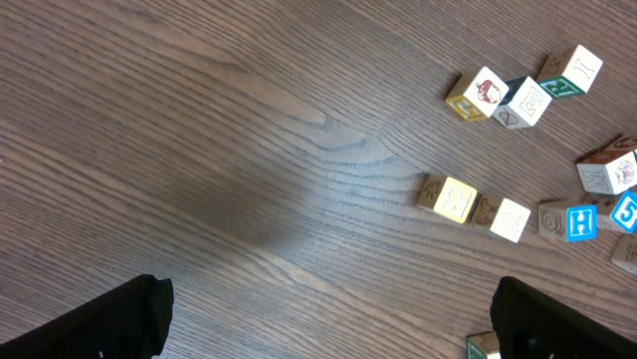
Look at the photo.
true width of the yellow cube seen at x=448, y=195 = 1.6 in.
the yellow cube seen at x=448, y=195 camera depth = 10.3 in.
